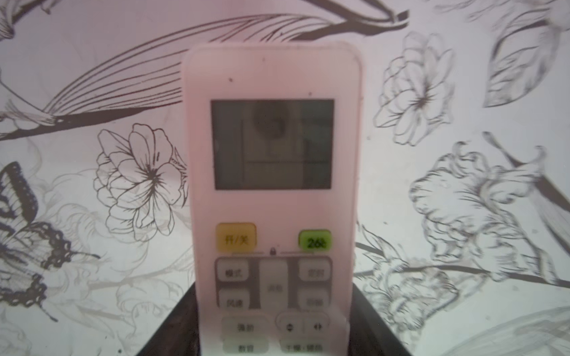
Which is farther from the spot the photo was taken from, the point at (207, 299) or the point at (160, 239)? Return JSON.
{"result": "point at (160, 239)"}

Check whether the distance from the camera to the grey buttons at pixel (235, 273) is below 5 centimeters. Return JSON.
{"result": false}

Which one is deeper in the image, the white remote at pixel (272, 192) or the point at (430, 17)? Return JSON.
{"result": "point at (430, 17)"}

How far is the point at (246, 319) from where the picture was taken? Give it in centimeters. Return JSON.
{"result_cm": 7.3}

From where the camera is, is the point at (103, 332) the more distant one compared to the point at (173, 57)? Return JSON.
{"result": true}

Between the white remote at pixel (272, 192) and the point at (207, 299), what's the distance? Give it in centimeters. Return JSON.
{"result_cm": 3.8}

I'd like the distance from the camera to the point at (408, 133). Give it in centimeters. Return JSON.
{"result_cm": 15.3}

